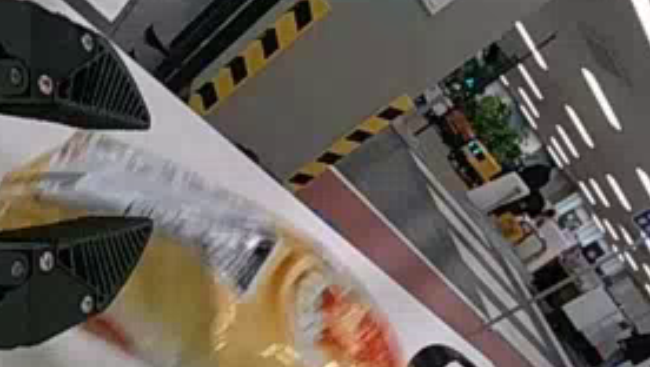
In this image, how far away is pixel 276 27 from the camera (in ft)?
7.05

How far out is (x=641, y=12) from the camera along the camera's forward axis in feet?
13.95

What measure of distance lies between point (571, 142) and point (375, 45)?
643.5 cm

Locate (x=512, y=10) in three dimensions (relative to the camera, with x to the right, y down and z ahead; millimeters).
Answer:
(808, -751, 2208)

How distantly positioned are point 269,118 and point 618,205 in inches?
300.46

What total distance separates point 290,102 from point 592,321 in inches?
329.79

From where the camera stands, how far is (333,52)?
2243 millimetres

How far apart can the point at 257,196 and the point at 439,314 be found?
10.887 ft

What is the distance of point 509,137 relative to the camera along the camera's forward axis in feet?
25.91

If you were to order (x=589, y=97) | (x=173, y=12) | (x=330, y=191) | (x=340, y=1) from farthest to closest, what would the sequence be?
(x=589, y=97), (x=330, y=191), (x=173, y=12), (x=340, y=1)

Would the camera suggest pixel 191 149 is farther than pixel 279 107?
No

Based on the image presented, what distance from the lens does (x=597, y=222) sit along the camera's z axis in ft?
27.90

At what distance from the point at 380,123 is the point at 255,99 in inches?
23.76

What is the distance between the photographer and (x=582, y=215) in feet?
27.71

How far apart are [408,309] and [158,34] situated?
7.210 ft

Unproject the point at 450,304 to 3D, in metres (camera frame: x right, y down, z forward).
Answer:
(0.980, 0.947, 4.052)

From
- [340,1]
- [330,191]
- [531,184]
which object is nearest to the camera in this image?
[340,1]

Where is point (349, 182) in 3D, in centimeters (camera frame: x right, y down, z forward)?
(17.5, -1.1, 372.1)

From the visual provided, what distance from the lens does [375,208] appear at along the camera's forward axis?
3.88m

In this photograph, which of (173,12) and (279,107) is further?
(173,12)

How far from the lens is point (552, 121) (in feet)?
24.72

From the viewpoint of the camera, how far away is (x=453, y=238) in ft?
18.76

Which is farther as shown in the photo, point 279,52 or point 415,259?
point 415,259
